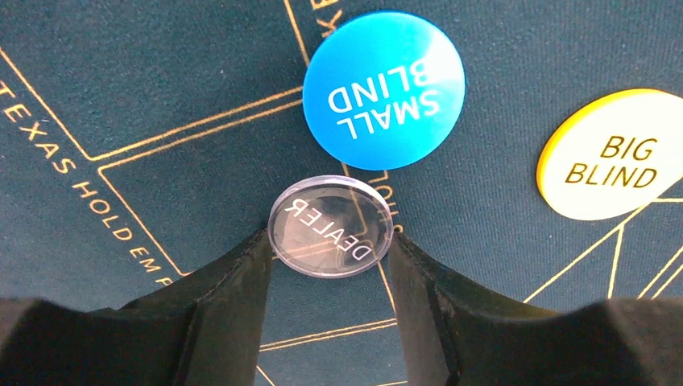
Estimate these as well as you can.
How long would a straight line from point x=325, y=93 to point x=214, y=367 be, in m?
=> Roughly 0.080 metres in a straight line.
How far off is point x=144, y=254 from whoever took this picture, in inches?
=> 6.0 inches, roughly.
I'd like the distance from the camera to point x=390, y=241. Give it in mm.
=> I'd estimate 143 millimetres.
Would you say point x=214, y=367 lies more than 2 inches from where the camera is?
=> Yes
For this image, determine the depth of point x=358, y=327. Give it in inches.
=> Maybe 7.2 inches.
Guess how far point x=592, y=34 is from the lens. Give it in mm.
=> 102 millimetres from the camera.
